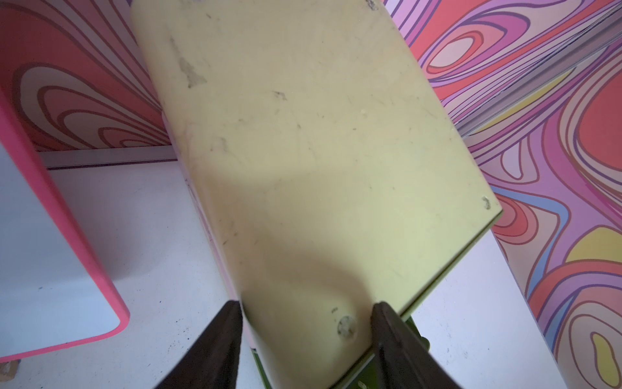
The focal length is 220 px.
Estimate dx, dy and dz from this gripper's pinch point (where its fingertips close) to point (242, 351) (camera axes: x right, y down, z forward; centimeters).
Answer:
(-8.1, 12.5, 16.0)

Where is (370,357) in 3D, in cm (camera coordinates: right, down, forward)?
(2.5, 6.4, 9.0)

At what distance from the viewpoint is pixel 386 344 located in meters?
0.083

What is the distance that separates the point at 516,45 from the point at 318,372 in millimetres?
539

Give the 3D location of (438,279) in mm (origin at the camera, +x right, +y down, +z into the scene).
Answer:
(68, 44, 116)

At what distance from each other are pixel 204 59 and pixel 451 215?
0.521ft

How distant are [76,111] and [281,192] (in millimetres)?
292

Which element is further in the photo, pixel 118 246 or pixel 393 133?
pixel 118 246

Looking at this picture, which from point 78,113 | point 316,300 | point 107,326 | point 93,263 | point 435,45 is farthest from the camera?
point 435,45

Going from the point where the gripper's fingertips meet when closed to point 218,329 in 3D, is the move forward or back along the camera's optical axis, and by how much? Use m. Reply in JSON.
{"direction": "back", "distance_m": 0.018}

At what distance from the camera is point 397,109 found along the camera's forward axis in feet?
0.466

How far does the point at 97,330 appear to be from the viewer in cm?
17.4

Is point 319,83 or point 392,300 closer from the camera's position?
point 392,300

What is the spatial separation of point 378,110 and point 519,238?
0.613 meters

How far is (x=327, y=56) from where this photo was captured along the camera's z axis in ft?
0.427

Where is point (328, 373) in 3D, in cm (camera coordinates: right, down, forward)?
(0.6, 6.5, 8.3)

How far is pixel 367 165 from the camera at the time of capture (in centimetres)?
11.8

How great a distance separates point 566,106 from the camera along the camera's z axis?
425 mm

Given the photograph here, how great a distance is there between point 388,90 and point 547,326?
0.683m

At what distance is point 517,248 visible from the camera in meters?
0.523

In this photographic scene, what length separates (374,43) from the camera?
15.3 cm

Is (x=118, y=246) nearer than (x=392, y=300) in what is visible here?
No

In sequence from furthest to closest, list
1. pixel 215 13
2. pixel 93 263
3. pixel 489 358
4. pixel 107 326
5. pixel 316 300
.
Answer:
pixel 489 358, pixel 107 326, pixel 93 263, pixel 215 13, pixel 316 300

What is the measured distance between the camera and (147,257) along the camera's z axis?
0.254m

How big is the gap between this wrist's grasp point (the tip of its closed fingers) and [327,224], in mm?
37

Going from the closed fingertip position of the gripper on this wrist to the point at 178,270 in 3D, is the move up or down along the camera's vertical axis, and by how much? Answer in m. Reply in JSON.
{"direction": "down", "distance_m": 0.038}

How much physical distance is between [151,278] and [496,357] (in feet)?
1.825
